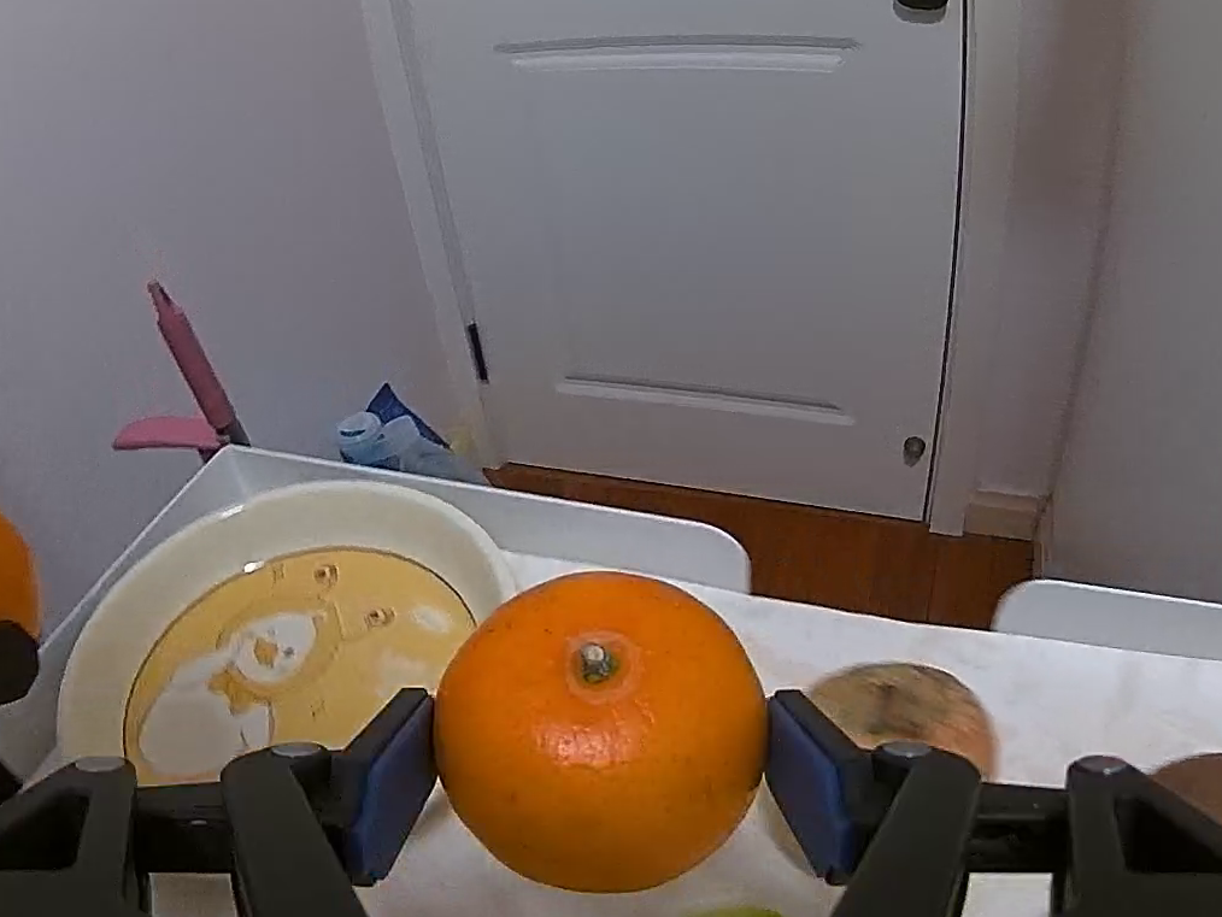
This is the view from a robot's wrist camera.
1. Please say whether the small orange fruit at (x=598, y=718) is too wide for gripper fingers that open to 10 cm.
(a) Yes
(b) No
b
2. With the small orange fruit at (x=598, y=718) as the reference, is the plate at (x=277, y=619) to its left or right in the image?
(a) right
(b) left
b
3. To be at the plate at (x=277, y=619), must the small orange fruit at (x=598, y=718) go farther from the camera or closer to it?
(a) closer
(b) farther
b
